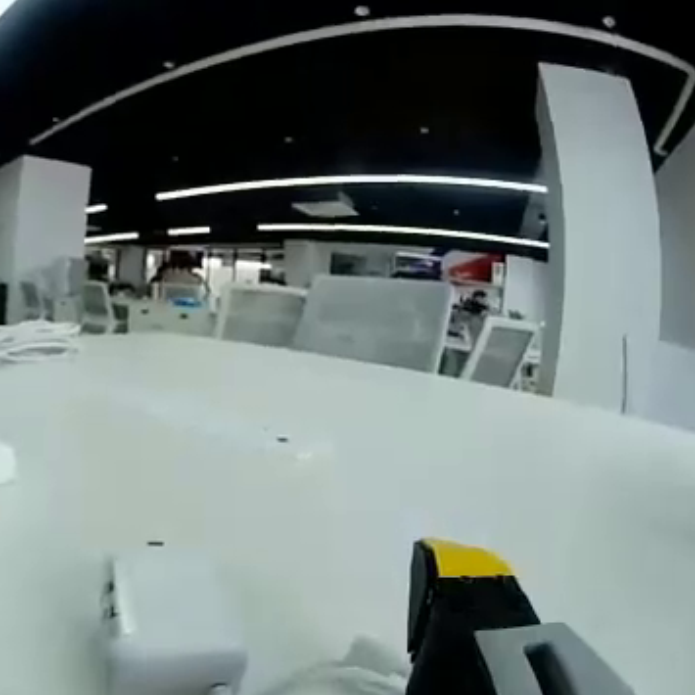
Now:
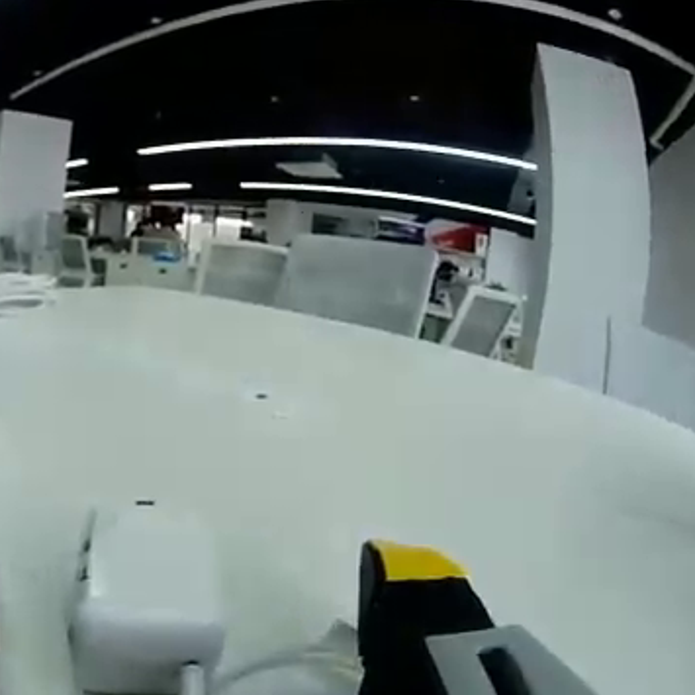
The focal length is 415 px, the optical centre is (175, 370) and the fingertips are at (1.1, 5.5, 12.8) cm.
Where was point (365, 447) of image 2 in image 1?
[384, 484]
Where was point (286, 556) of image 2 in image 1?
[308, 590]
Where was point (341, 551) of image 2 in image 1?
[361, 582]
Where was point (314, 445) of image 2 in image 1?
[334, 485]
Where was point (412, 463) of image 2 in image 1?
[430, 496]
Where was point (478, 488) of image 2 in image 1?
[496, 516]
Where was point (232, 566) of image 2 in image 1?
[255, 605]
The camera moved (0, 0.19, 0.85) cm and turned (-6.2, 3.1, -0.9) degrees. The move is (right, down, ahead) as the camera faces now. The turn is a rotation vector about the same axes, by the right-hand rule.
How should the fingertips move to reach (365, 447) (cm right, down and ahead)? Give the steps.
In image 1: (384, 484)
Lens distortion: too large to triangulate
Estimated depth ≈ 25.6 cm
Right of the camera ≈ 12.8 cm
Down from the camera ≈ 5.2 cm
From the fingertips = (right, down, depth) − fingertips = (12.8, 5.2, 25.6) − (1.1, 5.5, 12.8) = (11.7, -0.3, 12.8) cm
Between the fingers? no
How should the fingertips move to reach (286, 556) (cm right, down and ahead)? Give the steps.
In image 1: (308, 590)
Lens distortion: too large to triangulate
Estimated depth ≈ 15.1 cm
Right of the camera ≈ 4.5 cm
Down from the camera ≈ 7.5 cm
From the fingertips = (right, down, depth) − fingertips = (4.5, 7.5, 15.1) − (1.1, 5.5, 12.8) = (3.4, 2.0, 2.3) cm
Between the fingers? no
